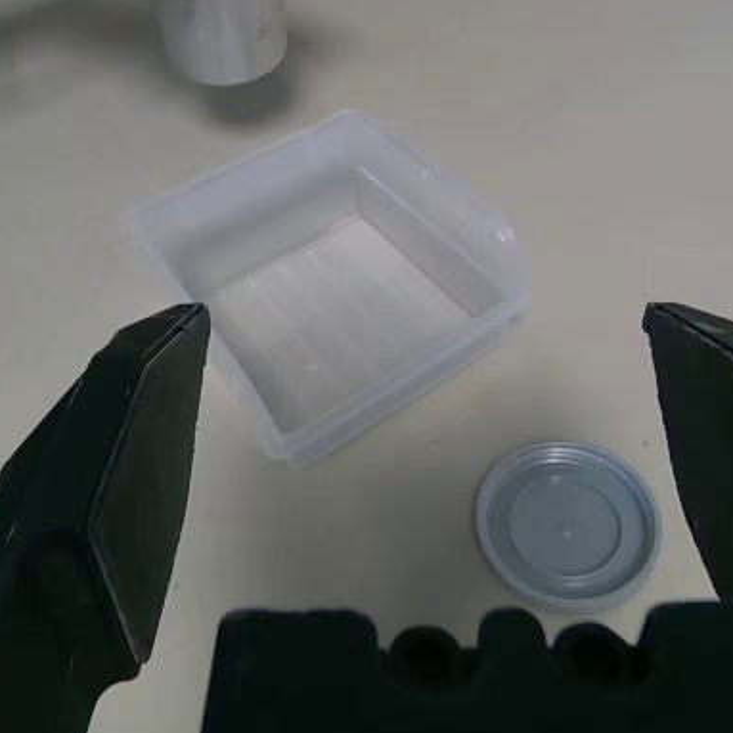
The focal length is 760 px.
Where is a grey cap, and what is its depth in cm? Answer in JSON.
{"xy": [567, 517], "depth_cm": 21.5}
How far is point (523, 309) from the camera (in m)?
0.261
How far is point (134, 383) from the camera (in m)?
0.092
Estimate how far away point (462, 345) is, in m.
0.249
